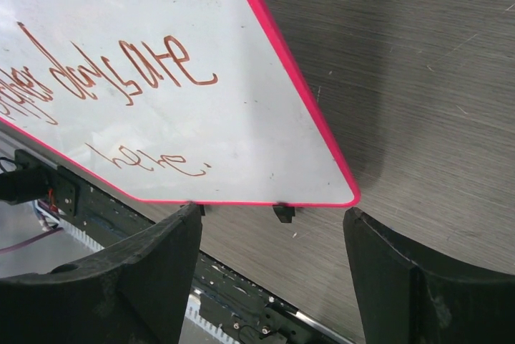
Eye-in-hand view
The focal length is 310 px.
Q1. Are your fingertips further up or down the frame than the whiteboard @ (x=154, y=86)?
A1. down

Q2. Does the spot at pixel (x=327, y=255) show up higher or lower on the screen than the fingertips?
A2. lower

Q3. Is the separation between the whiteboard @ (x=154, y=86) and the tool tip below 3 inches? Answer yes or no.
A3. no

